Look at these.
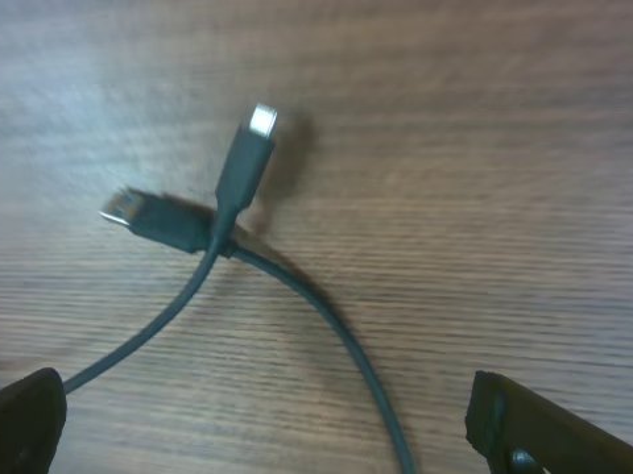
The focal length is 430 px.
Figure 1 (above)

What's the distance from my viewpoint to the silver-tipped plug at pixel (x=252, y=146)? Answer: 12.7 cm
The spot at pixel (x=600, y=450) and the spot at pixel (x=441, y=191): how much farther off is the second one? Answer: 7.3 cm
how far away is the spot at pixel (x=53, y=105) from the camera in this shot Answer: 14.9 cm
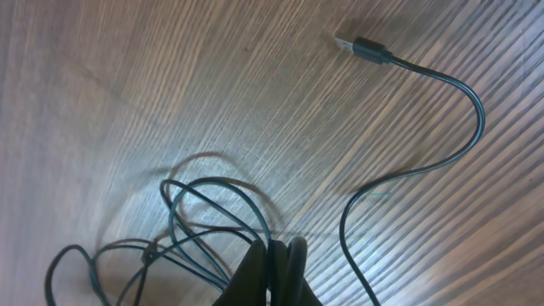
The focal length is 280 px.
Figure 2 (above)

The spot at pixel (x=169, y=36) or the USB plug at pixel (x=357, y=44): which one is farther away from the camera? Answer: The spot at pixel (x=169, y=36)
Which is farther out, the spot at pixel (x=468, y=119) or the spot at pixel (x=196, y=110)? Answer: The spot at pixel (x=196, y=110)
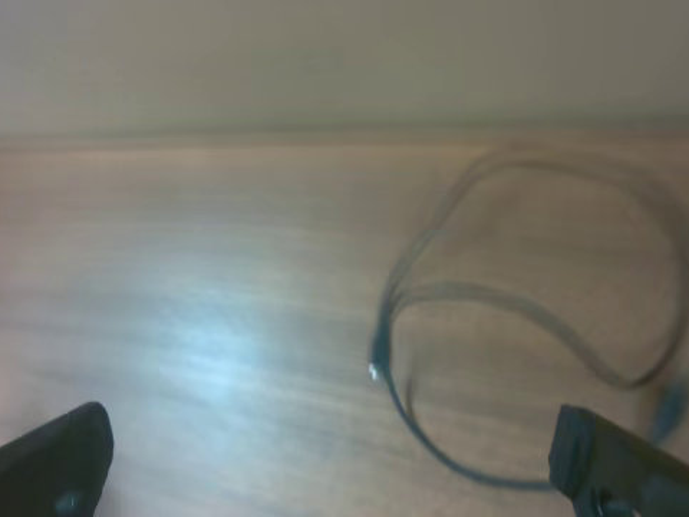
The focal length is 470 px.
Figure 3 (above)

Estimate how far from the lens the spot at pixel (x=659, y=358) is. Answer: 30.4 cm
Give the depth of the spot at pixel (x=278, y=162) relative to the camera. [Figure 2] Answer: 20.3 cm
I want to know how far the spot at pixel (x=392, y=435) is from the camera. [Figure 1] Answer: 15.1 cm
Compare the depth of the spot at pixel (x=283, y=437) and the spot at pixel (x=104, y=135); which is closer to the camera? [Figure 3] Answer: The spot at pixel (x=283, y=437)
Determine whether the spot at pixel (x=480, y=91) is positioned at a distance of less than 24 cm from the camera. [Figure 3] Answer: No
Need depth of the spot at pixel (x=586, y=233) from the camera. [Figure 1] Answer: 13.6 cm
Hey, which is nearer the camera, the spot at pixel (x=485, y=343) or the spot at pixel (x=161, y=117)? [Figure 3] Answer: The spot at pixel (x=485, y=343)
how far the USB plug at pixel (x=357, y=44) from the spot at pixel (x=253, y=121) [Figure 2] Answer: 8.2 cm
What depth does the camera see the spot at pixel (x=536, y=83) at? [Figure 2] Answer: 15.1 cm
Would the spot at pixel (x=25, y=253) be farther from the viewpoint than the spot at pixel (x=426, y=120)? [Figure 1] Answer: Yes
